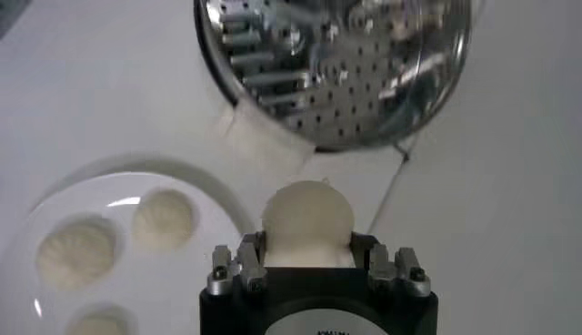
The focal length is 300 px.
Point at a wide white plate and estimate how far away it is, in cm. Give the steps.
Position in the image: (150, 288)
Endpoints: (120, 173), (120, 314)
Span in pixels = 314 - 173 = 141 px
Real span ≈ 20.3 cm
Depth = focal length × real span / span in pixels = 300 × 20.3 / 141 = 43.2 cm
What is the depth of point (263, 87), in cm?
33.4
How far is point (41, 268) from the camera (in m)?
0.349
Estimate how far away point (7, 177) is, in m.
0.376
